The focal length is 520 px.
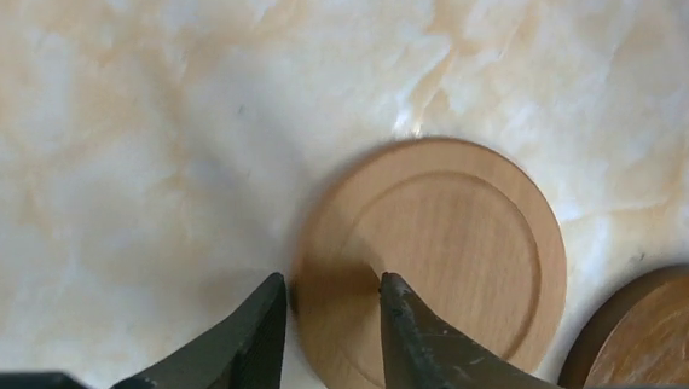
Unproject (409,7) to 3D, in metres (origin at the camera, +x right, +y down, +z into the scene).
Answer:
(0.019, -0.056, 0.159)

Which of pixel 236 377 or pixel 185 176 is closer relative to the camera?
pixel 236 377

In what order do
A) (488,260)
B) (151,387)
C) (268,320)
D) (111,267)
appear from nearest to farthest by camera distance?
(151,387) → (268,320) → (111,267) → (488,260)

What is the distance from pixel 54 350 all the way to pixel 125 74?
0.077 metres

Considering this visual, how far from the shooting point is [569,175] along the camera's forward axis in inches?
6.94

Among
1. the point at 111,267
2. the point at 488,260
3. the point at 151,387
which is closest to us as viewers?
the point at 151,387

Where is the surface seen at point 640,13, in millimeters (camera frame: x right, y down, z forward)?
(100, -61, 180)

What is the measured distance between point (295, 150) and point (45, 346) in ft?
0.284

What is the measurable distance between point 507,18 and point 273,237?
3.93 inches

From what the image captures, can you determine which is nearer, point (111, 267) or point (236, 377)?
point (236, 377)

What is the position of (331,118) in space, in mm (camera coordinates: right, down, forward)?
(-4, -22, 154)

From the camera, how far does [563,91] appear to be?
17.4 cm

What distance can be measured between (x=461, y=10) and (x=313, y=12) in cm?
4.6

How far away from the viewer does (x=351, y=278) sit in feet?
0.505

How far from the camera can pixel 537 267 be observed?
16.9cm

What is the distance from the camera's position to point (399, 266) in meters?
0.157

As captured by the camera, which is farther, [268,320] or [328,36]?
[328,36]

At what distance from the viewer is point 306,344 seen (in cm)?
15.2

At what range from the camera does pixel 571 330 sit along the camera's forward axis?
180 millimetres

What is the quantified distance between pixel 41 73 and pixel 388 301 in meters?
0.106

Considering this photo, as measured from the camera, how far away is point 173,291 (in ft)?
0.474

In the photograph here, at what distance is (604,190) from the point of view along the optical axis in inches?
7.09
